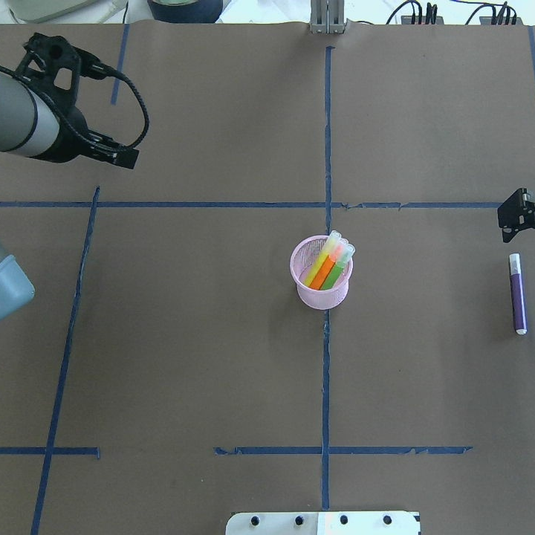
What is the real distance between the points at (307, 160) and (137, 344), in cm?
42.2
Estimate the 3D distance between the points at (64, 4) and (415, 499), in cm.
123.3
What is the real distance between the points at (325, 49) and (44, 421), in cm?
81.1
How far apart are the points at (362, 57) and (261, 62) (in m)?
0.197
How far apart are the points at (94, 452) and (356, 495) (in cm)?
38.5
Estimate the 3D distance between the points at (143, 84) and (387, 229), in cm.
54.0
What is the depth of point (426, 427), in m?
0.768
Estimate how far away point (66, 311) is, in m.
0.824
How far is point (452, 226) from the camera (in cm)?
89.0
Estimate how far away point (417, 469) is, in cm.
74.8
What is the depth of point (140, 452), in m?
0.755
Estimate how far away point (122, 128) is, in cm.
94.5
